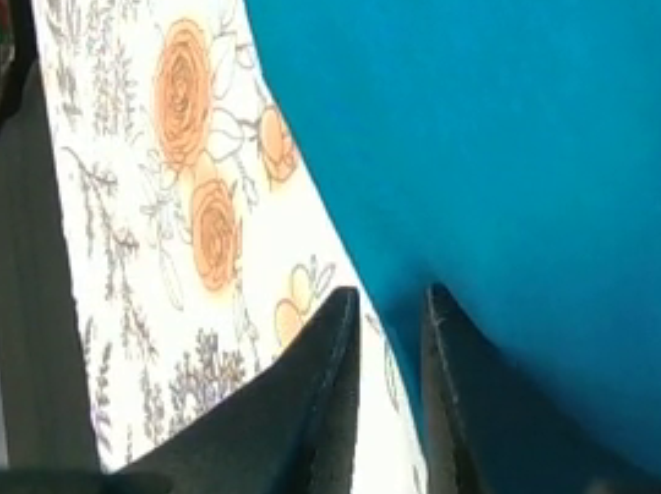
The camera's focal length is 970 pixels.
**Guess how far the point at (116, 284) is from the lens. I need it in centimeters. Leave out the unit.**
30.0

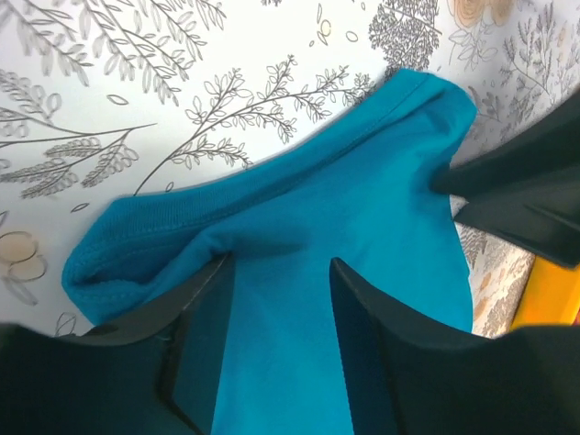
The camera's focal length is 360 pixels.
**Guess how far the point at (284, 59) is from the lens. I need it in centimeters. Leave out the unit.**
14.3

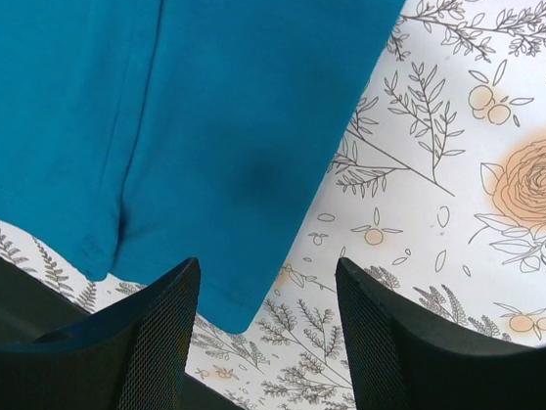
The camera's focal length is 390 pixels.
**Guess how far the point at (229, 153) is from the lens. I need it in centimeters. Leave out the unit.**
18.7

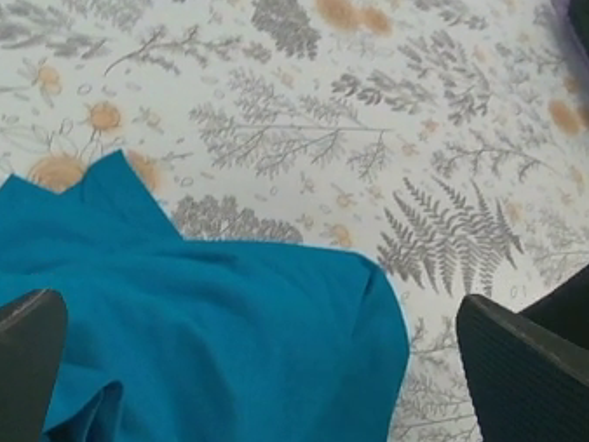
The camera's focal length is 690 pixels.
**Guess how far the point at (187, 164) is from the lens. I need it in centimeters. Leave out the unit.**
40.3

